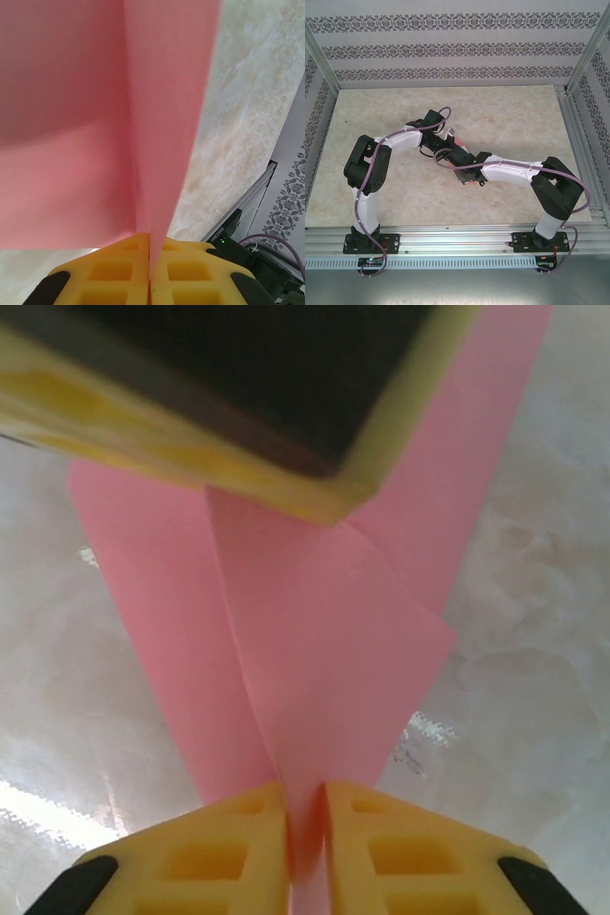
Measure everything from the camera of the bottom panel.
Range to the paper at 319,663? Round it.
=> About 13 cm.
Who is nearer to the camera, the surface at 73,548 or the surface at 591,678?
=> The surface at 73,548.
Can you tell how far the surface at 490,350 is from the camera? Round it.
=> About 14 cm.
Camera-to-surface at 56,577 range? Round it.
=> About 12 cm.
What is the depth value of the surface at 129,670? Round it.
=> About 12 cm.
